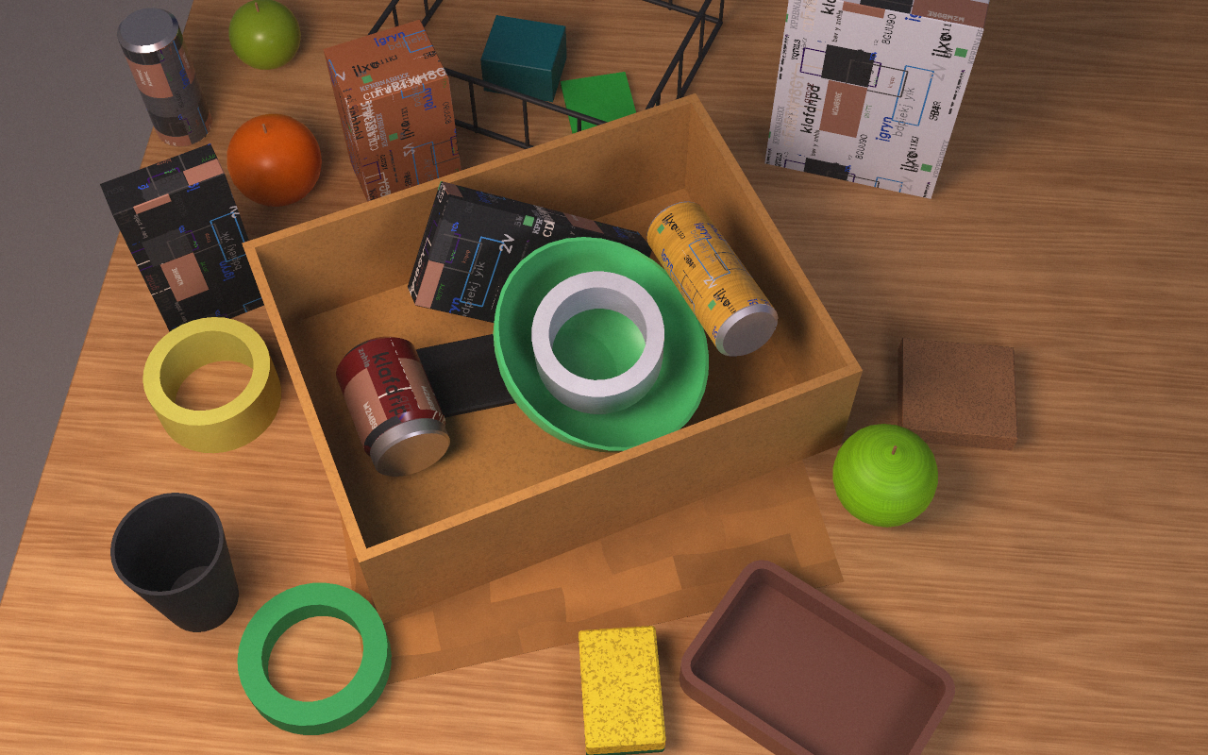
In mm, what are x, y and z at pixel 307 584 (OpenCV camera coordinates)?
(-228, 159, 1110)

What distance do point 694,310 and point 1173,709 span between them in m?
0.468

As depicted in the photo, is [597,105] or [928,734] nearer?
[928,734]

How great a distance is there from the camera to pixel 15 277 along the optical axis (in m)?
2.276

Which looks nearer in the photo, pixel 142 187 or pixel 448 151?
pixel 142 187

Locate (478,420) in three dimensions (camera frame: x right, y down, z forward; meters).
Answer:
(-0.104, 0.036, 1.207)

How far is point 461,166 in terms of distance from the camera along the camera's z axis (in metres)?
1.348

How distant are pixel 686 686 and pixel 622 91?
1.953 ft

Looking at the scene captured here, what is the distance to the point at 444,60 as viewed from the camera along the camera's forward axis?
1415 millimetres

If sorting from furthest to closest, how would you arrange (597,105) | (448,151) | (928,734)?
(597,105) → (448,151) → (928,734)

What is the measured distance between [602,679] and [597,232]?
35.6 centimetres

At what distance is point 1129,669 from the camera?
3.606 ft

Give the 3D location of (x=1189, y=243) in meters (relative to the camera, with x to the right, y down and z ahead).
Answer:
(0.527, -0.121, 1.301)

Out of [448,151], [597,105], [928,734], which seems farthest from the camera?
[597,105]

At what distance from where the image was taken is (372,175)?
4.149 feet

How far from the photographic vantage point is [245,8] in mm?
1368

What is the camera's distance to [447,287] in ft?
3.776

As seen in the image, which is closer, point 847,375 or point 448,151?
point 847,375

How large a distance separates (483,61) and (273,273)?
313 mm

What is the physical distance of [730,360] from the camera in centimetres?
123.6

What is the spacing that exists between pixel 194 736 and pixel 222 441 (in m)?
0.240

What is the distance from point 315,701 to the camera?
1.063 m

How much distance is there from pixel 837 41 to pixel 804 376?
0.278 m
